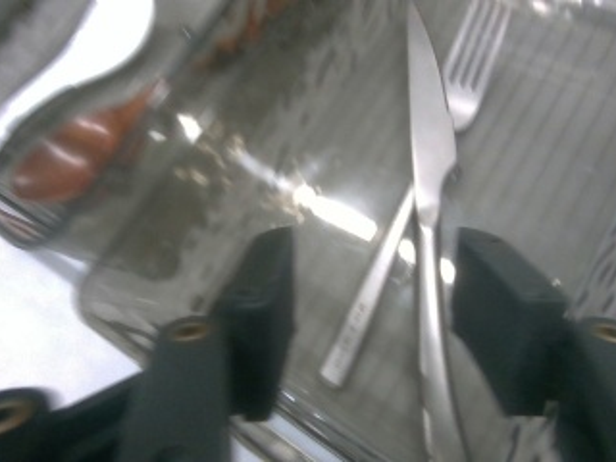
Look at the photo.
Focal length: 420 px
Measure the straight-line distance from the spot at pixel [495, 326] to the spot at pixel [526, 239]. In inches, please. Around 5.2 inches.
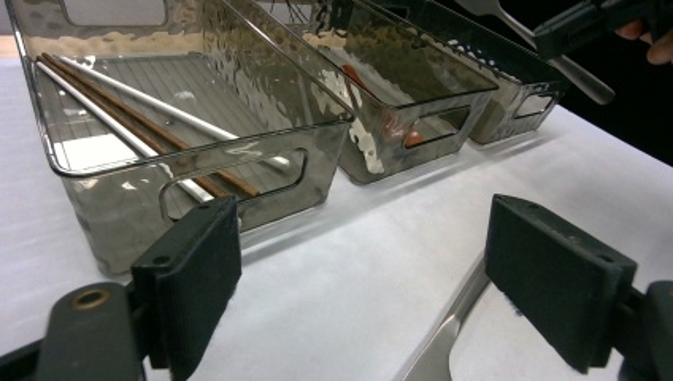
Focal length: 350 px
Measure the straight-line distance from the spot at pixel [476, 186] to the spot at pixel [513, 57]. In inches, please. Around 9.6 inches.
